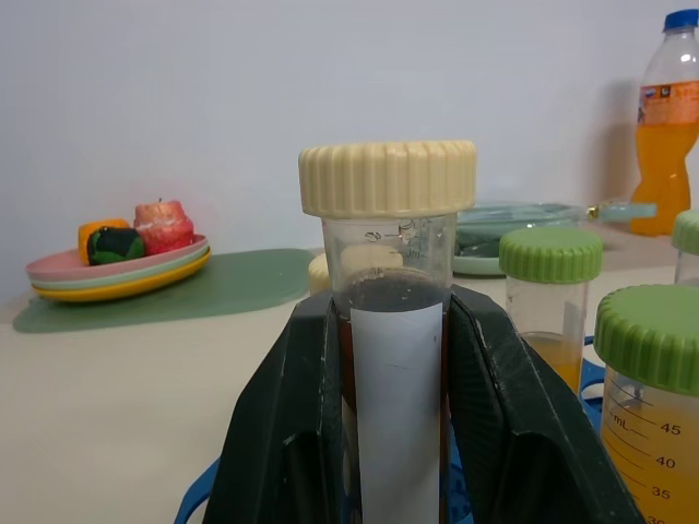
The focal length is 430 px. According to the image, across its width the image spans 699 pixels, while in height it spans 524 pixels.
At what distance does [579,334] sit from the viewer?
0.16 metres

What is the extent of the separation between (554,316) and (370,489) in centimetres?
9.7

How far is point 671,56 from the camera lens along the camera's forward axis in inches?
19.41

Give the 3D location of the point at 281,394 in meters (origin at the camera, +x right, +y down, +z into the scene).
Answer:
(-0.010, 0.019, 0.064)

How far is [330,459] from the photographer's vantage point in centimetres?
6.1

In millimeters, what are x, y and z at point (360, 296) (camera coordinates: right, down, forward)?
(2, 6, 81)

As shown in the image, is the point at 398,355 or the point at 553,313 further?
the point at 553,313

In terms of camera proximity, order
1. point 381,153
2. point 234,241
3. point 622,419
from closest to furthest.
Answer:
point 381,153 < point 622,419 < point 234,241

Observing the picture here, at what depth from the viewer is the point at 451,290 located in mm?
89

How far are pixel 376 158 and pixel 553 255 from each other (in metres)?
0.10

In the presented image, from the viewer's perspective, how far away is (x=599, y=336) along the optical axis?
102 mm

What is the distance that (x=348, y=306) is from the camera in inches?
3.27

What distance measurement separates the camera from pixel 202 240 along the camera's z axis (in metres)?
0.53

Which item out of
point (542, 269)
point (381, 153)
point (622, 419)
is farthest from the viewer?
point (542, 269)

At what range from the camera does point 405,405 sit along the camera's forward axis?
0.266ft

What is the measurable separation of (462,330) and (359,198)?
1.17 inches

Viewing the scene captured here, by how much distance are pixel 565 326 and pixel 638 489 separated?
0.200ft

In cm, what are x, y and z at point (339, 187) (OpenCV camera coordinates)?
(-0.2, -1.3, 7.2)

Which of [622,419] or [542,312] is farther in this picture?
[542,312]

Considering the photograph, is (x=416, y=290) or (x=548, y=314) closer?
(x=416, y=290)

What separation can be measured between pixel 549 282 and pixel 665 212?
0.51 meters

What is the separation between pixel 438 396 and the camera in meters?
0.08
